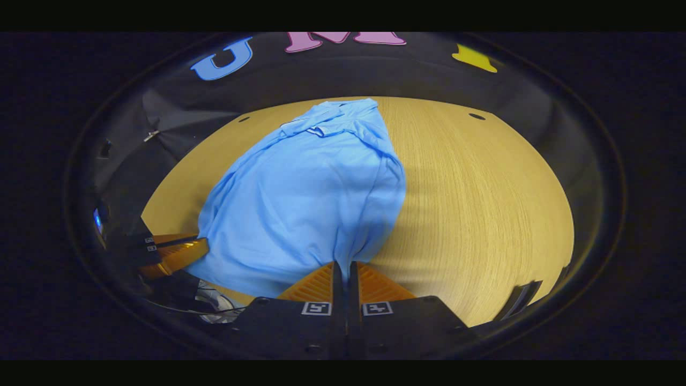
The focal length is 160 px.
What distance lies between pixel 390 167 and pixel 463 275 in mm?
190

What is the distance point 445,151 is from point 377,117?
0.627 ft

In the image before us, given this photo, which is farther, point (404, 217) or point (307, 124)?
point (307, 124)

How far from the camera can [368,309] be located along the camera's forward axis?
6.6cm

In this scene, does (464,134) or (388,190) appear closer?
(388,190)

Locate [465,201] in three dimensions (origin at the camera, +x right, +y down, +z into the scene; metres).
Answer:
(0.169, -0.006, 0.173)

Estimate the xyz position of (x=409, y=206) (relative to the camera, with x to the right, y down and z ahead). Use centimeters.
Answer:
(7.9, 0.1, 18.4)

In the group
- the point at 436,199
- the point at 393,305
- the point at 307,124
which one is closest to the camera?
the point at 393,305

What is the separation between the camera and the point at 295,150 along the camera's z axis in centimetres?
27.6

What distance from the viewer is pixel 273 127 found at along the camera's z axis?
15.56 inches

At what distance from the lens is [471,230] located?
14.9cm

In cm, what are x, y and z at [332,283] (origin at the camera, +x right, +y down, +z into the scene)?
(-0.8, 6.3, 10.3)

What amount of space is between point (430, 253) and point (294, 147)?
0.969ft

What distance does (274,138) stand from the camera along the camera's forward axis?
0.31m

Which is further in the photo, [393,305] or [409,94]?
[409,94]

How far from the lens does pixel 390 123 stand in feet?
1.03

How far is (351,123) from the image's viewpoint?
314 mm

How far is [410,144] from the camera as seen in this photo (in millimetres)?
256

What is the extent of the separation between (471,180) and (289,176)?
0.954ft

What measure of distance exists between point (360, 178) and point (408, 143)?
13.5 cm

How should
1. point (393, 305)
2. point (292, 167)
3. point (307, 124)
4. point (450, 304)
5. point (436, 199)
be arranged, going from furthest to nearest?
point (307, 124) > point (292, 167) > point (436, 199) > point (450, 304) > point (393, 305)

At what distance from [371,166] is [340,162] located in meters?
0.05

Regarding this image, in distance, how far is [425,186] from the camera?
0.20 meters
